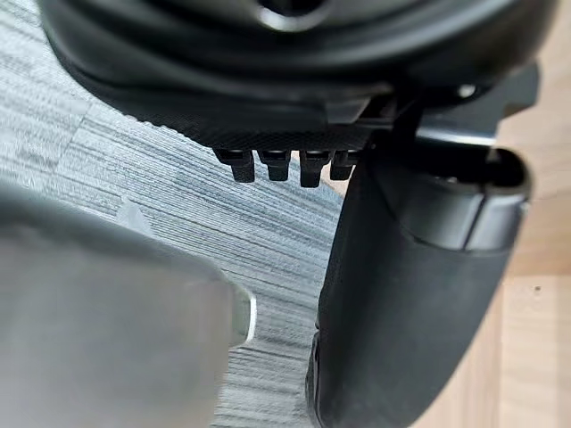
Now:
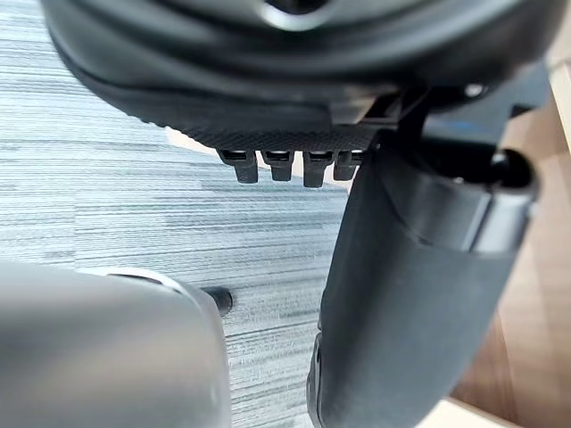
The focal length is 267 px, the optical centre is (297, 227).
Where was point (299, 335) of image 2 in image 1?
[270, 371]
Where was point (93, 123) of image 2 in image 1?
hidden
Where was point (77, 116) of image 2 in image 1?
hidden
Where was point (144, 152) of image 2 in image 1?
hidden
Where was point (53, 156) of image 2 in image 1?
hidden
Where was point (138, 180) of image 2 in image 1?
hidden
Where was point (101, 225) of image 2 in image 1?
[102, 149]
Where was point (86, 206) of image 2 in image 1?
[97, 122]
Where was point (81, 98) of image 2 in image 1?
hidden
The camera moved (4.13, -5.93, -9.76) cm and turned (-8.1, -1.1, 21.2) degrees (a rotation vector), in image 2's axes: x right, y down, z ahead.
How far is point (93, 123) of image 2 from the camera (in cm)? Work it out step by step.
Match in image 1: hidden, so can't triangulate
Estimated depth ≈ 54.0 cm
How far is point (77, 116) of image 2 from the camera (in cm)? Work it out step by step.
Match in image 1: hidden, so can't triangulate
Estimated depth ≈ 53.2 cm
